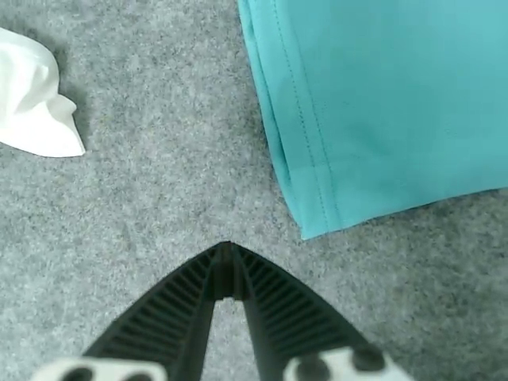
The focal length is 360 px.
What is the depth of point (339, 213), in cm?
17.9
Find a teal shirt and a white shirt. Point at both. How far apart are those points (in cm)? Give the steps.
Teal shirt: pixel (381, 104), depth ≈ 16.9 cm
White shirt: pixel (36, 104), depth ≈ 16.5 cm
Difference in the image plane ≈ 16.0 cm
Depth difference = 16.9 − 16.5 = 0.4 cm
Straight-line distance = √(difference in the image plane² + depth difference²) = √(16.0² + 0.4²) = 16.0 cm
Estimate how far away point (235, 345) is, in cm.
19.5
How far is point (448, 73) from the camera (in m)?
0.17
